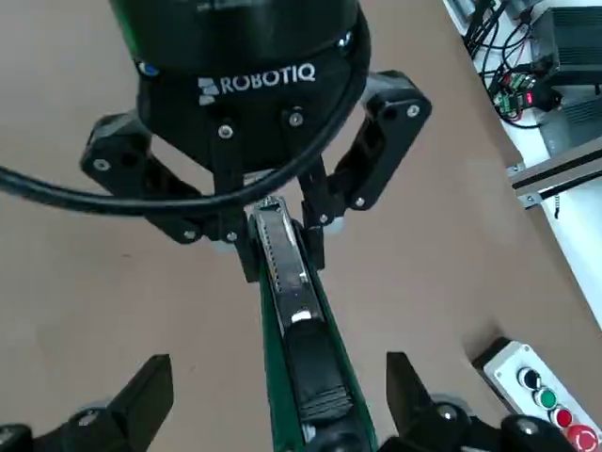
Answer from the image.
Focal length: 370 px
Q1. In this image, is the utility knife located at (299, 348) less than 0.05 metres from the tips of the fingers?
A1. yes

